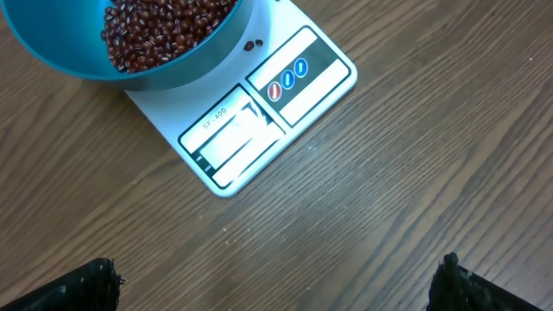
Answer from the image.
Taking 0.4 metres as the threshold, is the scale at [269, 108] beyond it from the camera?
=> no
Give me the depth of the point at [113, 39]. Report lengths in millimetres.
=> 259 millimetres
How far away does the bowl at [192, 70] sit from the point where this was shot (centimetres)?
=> 21.3 centimetres
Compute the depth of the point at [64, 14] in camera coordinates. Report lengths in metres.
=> 0.244 metres
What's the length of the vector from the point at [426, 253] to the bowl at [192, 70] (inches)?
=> 8.5 inches
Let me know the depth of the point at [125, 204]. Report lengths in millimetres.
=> 281 millimetres
